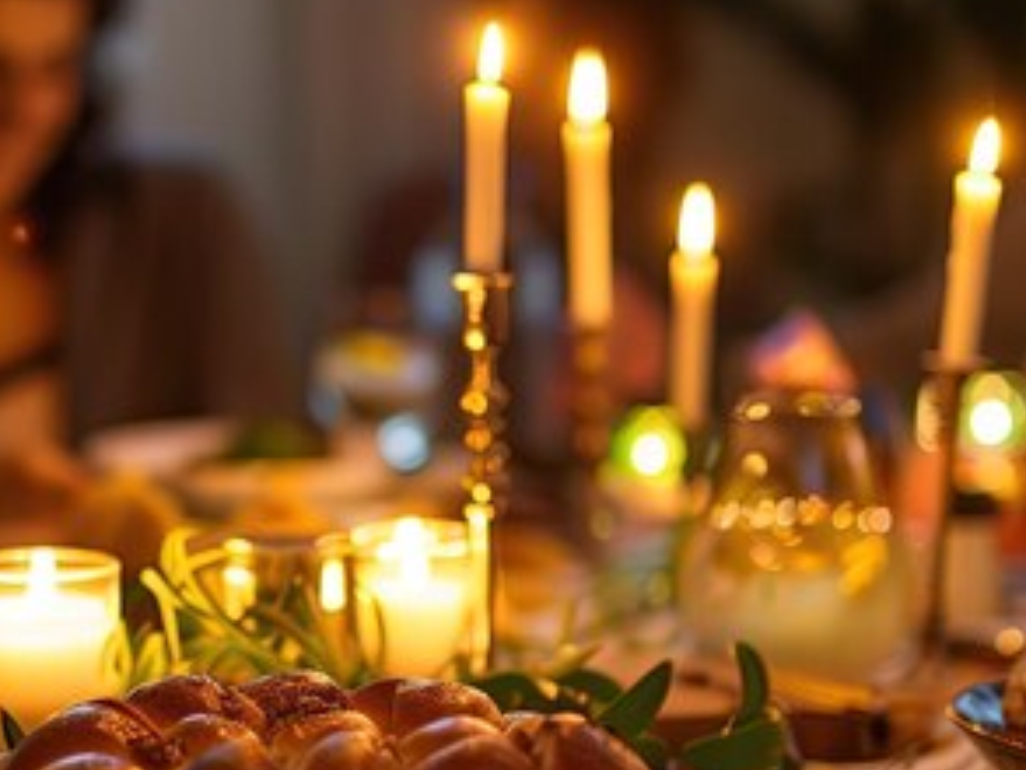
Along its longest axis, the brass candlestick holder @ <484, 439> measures 0.2 meters.
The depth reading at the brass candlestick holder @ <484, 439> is 2.2 meters.
